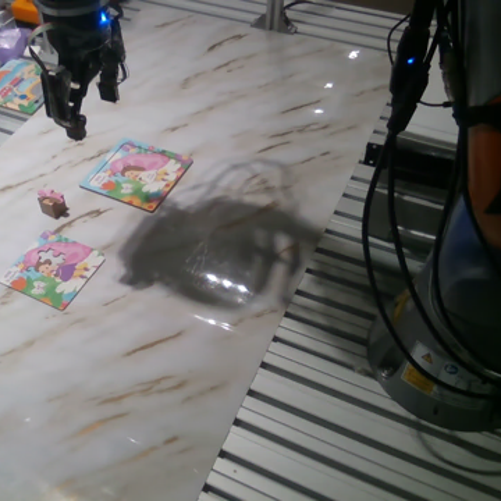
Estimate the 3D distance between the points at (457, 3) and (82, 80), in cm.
41.8
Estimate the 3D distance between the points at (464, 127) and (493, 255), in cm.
10.7
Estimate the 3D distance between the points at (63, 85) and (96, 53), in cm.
7.1
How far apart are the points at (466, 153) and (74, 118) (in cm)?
45.3
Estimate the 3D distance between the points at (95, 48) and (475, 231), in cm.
44.5
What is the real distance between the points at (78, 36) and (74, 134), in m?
0.126
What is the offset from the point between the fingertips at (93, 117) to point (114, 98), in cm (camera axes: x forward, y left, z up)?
1.9, -2.5, 3.0
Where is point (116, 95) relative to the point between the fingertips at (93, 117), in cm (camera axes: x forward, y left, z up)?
1.4, -2.8, 3.2
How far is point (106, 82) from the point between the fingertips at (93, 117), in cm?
5.0
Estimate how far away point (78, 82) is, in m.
0.760
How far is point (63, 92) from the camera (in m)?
0.729
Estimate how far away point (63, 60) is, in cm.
73.3
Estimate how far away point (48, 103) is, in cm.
74.5
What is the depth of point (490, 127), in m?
0.481
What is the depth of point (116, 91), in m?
0.843
